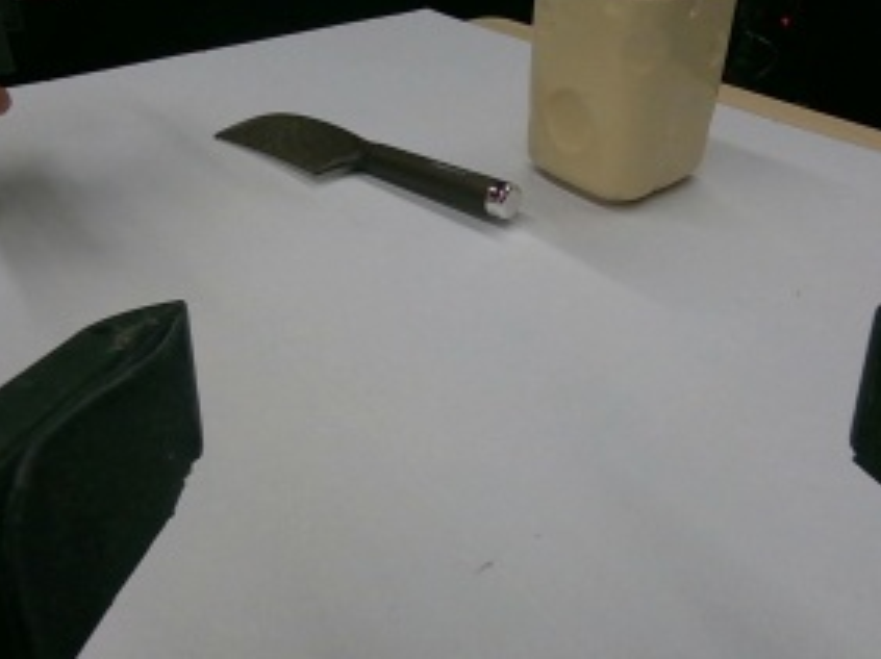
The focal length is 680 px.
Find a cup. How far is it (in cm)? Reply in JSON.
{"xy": [632, 10], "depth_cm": 30.4}
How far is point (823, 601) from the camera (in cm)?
18.5
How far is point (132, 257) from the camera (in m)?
0.324
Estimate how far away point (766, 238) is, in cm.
33.9
